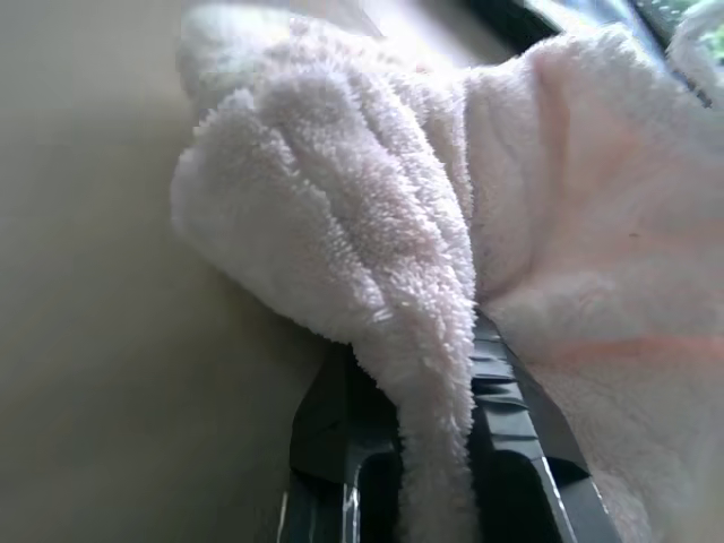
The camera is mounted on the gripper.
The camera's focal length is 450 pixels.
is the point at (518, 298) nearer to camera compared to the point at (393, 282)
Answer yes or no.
no
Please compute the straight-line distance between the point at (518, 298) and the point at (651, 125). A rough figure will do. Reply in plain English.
Measured point to point, the point at (518, 298) and the point at (651, 125) are 5 centimeters apart.
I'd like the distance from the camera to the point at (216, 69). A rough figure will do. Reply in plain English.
In camera coordinates, the point at (216, 69) has a depth of 7 centimeters.
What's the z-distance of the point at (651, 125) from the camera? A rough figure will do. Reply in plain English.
From the viewpoint of this photo, the point at (651, 125) is 9 centimeters away.
